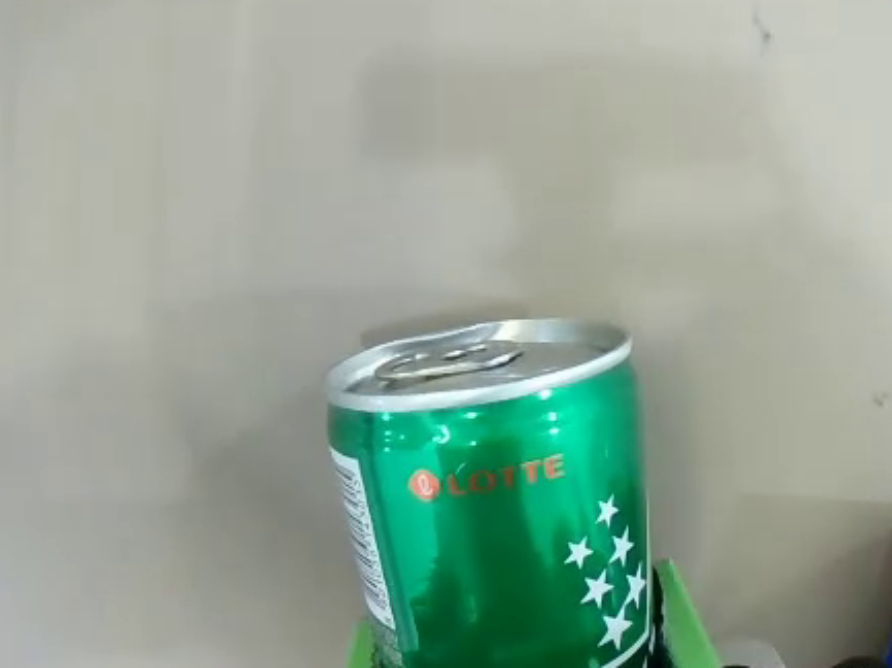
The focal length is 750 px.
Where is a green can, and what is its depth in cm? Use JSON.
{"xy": [483, 440], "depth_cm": 10.3}
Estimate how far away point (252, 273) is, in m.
0.144
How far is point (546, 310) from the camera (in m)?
0.144
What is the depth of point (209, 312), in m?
0.146
